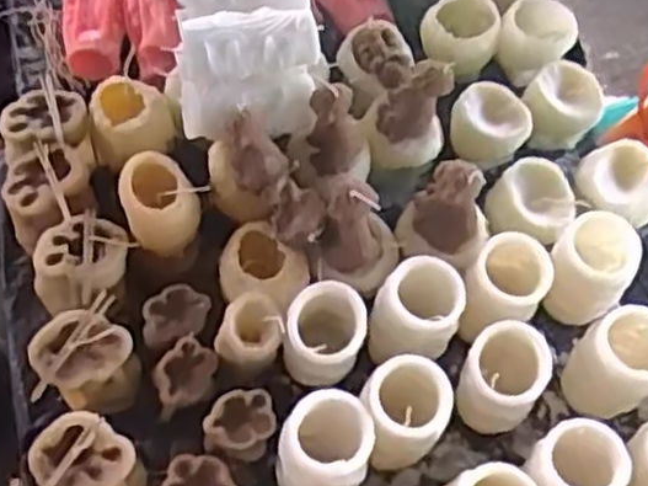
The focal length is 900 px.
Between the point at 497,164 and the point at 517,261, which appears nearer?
the point at 517,261

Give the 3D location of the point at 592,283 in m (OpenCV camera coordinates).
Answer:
(0.210, 0.031, 0.711)

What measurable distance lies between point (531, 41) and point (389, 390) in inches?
15.93

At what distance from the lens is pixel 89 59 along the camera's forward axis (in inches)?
32.86

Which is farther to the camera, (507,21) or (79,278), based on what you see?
(507,21)

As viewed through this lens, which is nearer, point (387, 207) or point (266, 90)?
point (266, 90)

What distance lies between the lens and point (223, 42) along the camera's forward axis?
0.697m

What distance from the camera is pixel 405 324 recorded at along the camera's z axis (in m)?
0.679

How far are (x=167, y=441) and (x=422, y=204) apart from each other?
0.278 meters

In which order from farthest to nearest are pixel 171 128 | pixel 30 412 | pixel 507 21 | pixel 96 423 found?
1. pixel 507 21
2. pixel 171 128
3. pixel 30 412
4. pixel 96 423

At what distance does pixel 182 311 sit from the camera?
70.1 centimetres

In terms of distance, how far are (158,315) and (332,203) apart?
162mm

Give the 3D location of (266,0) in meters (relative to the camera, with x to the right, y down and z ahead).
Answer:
(-0.050, -0.208, 0.756)

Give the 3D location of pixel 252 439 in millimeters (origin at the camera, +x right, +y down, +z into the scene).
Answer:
(-53, 143, 667)

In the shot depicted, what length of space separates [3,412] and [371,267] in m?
0.871

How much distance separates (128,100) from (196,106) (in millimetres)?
72

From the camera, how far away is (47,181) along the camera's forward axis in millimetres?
717

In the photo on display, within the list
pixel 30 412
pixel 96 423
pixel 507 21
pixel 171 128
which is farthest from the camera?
pixel 507 21

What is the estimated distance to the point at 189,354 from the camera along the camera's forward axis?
68.9cm

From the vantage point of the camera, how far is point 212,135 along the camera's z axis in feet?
2.395

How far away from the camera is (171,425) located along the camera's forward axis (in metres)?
0.723

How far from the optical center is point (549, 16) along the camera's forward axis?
88.2cm

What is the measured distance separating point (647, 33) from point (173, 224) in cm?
143.9
